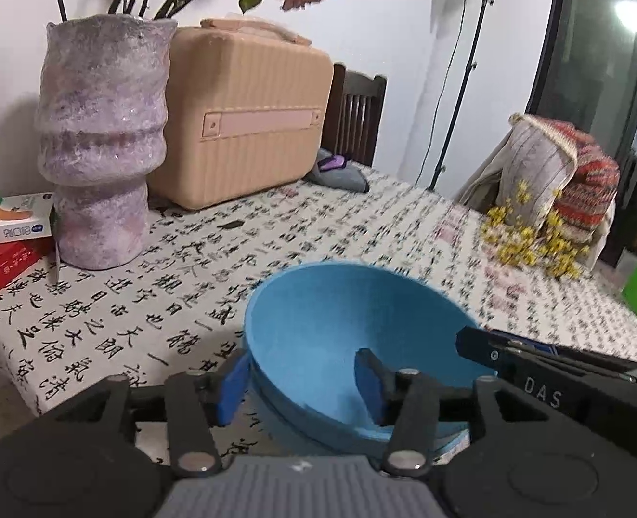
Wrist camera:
Say the depth of point <364, 289>.
Maybe 0.255 meters.
Would you say point <160, 434> or point <310, 105> is farther from the camera?
I think point <310, 105>.
I'd like to know how much farther point <186, 130> is than point <169, 321> from where the camera is.
Point <186, 130> is 0.086 meters farther back.
between point <475, 0> and point <149, 10> which is further from camera
Probably point <475, 0>.
If you measured straight from point <310, 105> to point <364, 289> with a ruler, what would you get?
Around 0.401 meters, point to point.
